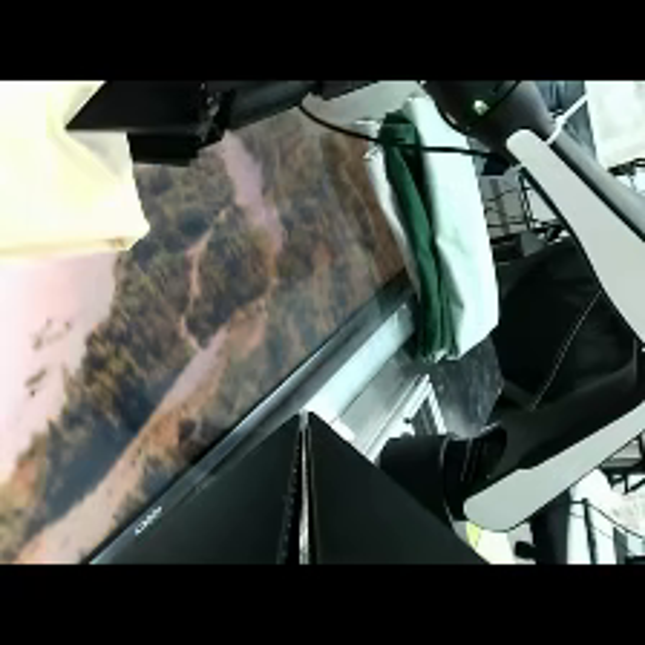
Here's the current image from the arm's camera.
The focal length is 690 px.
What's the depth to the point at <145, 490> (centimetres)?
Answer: About 50.3 centimetres.
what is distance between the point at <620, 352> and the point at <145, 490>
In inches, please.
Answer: About 51.6 inches.
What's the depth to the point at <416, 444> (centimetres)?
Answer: About 73.7 centimetres.
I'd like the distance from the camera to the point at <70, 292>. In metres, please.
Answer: About 0.466 metres.
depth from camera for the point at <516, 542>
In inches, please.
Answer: About 99.9 inches.
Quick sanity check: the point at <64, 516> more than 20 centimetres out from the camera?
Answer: Yep.
